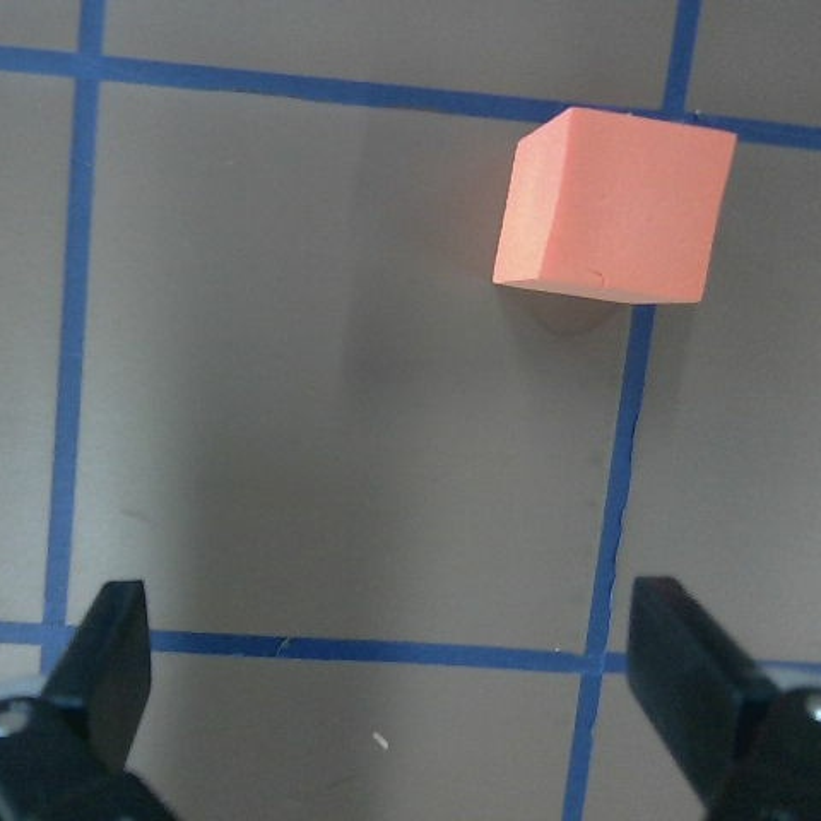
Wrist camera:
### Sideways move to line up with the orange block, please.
Right by 0.086 m.

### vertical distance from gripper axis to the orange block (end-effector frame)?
Up by 0.083 m.

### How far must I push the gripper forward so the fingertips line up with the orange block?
0.145 m.

